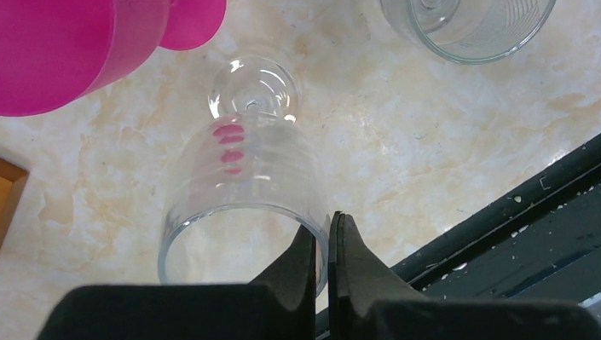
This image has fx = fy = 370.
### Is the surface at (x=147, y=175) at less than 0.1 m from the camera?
No.

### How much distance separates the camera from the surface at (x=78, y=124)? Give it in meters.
0.309

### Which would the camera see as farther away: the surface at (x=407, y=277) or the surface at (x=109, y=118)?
surface at (x=407, y=277)

